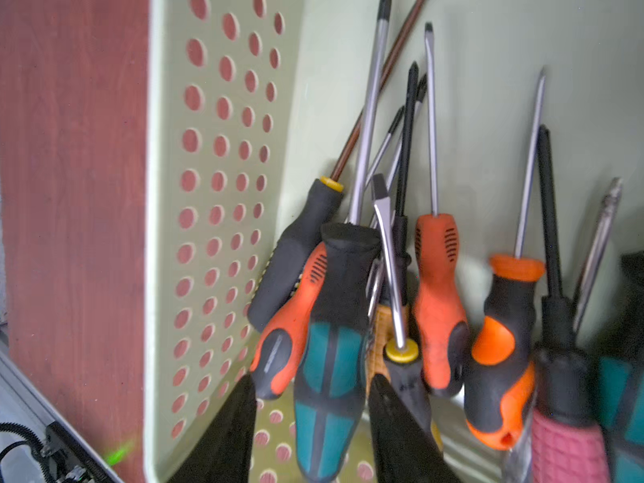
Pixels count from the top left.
the teal-handled screwdriver at (330, 377) distance (gripper tips)	16 millimeters
